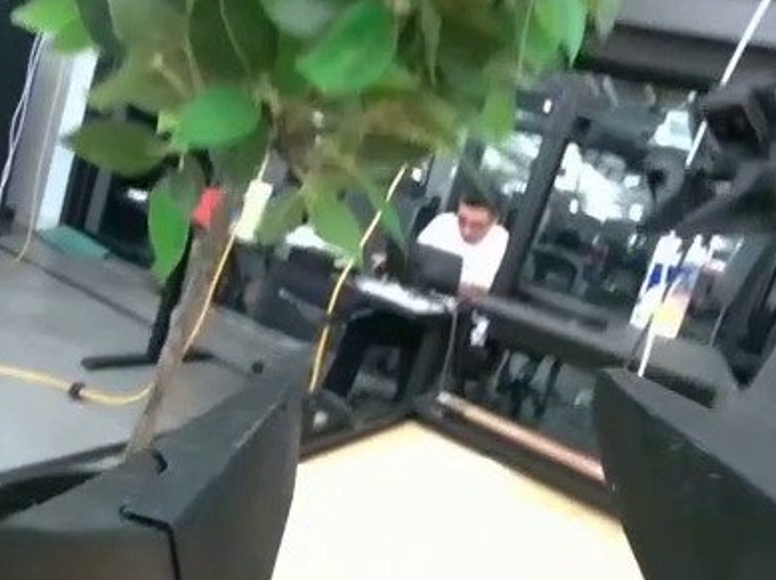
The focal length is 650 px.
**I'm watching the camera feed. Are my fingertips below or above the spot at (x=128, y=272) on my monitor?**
In the image, the fingertips are below the spot at (x=128, y=272).

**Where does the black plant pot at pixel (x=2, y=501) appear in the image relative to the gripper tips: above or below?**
In the image, the black plant pot at pixel (x=2, y=501) is below the gripper tips.

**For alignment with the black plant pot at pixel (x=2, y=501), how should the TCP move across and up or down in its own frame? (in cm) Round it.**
Move the gripper 17 centimeters to the left and 13 centimeters down.

